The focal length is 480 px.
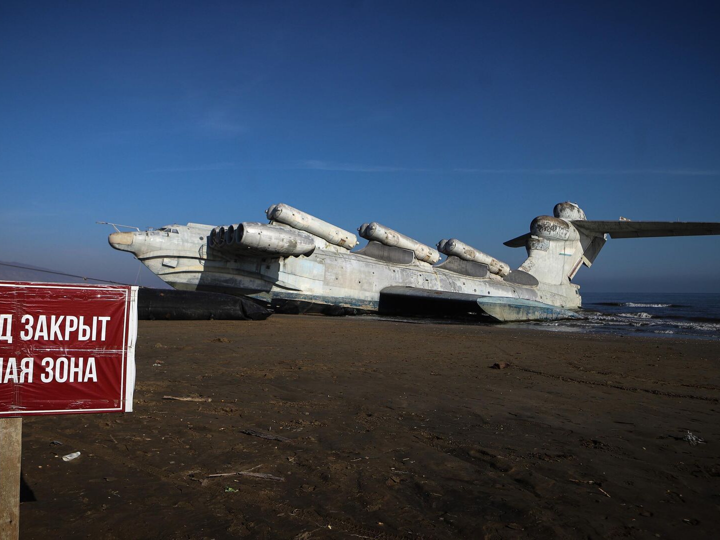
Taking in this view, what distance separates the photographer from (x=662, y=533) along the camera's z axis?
2638 millimetres

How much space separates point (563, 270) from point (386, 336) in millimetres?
20541

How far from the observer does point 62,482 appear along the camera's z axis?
2.81 meters

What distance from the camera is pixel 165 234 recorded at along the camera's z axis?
55.8ft

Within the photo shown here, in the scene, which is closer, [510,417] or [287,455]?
[287,455]

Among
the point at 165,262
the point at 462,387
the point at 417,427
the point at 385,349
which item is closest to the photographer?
the point at 417,427

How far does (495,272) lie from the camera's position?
28931 mm

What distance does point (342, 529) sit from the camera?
98.5 inches

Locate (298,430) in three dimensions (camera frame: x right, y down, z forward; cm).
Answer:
(-52, 135, 402)

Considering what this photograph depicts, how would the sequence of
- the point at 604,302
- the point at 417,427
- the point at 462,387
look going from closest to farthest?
the point at 417,427, the point at 462,387, the point at 604,302

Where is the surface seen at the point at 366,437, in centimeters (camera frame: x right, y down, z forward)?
(4, 137, 394)

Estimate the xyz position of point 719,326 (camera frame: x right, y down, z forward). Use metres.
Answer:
(14.36, 2.27, 20.59)

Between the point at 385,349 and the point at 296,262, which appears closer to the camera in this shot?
the point at 385,349

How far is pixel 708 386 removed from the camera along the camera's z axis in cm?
678

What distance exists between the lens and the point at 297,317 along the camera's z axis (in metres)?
16.9

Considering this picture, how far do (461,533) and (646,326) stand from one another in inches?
779

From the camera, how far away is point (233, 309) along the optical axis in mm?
13551

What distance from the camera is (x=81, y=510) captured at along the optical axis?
251cm

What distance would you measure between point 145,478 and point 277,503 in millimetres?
904

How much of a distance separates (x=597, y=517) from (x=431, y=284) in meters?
21.6

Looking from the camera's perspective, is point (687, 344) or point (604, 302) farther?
point (604, 302)

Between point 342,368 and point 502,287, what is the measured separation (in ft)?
72.2

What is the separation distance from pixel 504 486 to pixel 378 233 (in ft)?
65.6
